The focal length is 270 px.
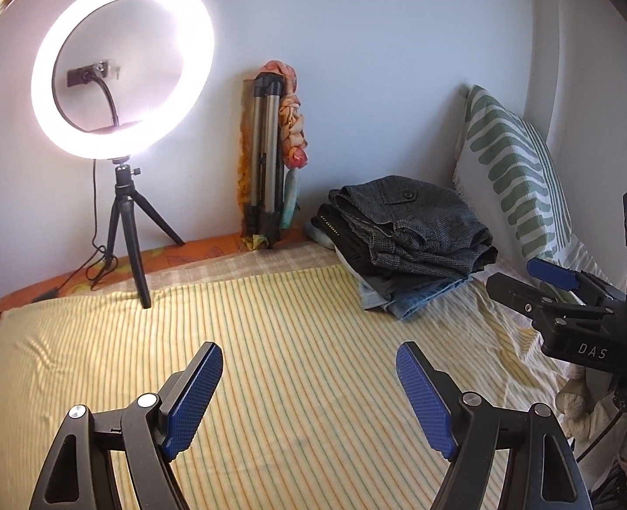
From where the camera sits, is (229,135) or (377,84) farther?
(377,84)

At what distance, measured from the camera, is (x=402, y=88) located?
1.593 ft

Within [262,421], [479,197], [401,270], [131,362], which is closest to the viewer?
[262,421]

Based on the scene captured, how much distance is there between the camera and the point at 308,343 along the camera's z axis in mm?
312

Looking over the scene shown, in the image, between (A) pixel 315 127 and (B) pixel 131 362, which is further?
(A) pixel 315 127

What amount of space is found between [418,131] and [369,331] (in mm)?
501

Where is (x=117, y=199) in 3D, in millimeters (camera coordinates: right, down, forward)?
(-283, -87, 310)

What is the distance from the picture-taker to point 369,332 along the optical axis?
33.4cm

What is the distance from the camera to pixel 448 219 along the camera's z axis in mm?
363

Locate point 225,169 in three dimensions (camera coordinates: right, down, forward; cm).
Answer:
(-15.1, -15.0, 43.5)

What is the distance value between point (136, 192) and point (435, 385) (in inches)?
16.62

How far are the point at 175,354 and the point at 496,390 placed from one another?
404mm

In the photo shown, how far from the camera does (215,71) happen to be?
0.329 m

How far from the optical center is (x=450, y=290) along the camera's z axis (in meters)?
0.417

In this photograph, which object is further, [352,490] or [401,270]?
[401,270]

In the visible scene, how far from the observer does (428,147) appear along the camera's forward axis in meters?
0.610

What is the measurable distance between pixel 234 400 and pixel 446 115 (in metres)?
0.750

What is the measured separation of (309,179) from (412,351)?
470 millimetres

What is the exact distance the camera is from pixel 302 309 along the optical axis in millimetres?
359

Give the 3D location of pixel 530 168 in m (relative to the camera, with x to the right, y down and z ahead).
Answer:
(0.553, -0.234, 0.498)

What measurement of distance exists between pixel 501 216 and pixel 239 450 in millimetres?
716

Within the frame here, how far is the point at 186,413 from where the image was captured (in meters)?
0.069

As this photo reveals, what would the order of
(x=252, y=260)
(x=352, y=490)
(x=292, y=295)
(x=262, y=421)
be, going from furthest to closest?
(x=252, y=260) > (x=292, y=295) > (x=262, y=421) > (x=352, y=490)
